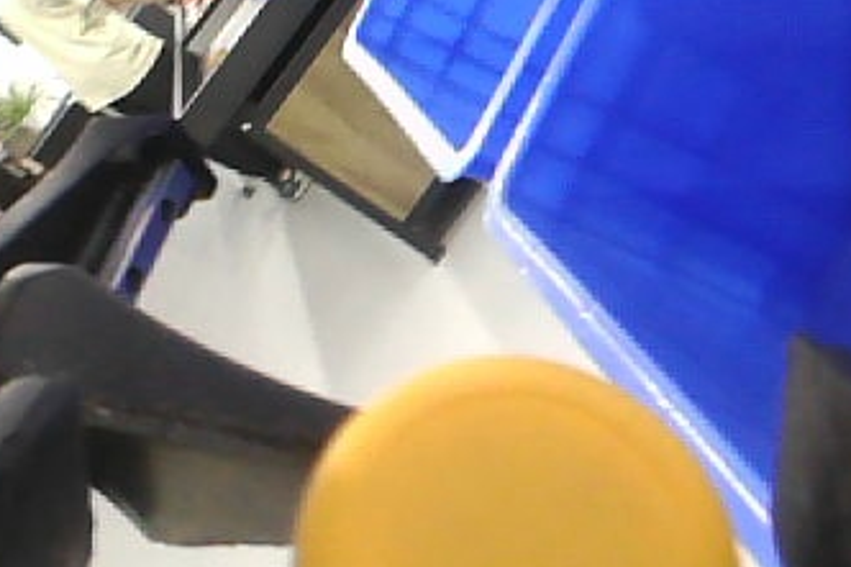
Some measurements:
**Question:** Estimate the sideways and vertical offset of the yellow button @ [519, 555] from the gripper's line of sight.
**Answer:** Right: 7 millimetres / down: 0 millimetres.

